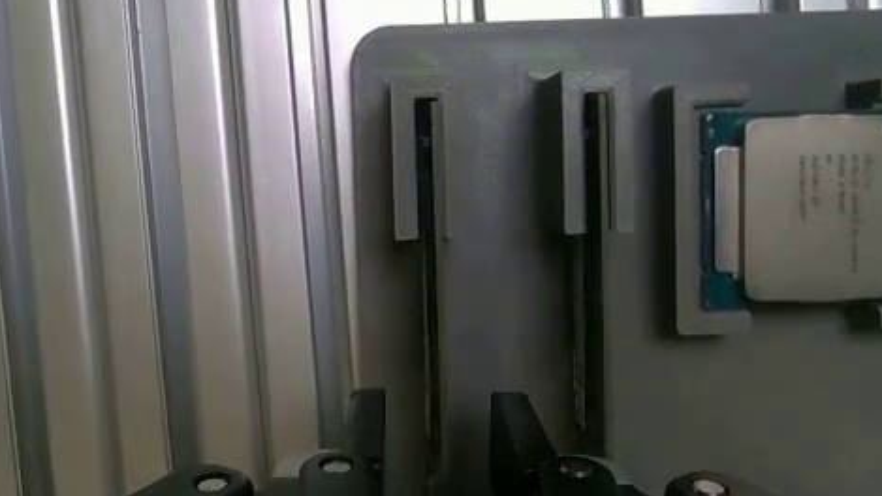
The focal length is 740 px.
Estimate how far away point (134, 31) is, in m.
0.191
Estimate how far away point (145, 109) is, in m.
0.192
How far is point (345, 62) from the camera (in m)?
0.187
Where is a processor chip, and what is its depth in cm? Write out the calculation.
Position in the image: (822, 175)
Opposite edges: (825, 115), (825, 301)
Apparent span = 301 - 115 = 186 px
Actual span: about 4.2 cm
Distance from the camera = focal length * actual span / apparent span = 740 * 4.2 / 186 = 16.7 cm
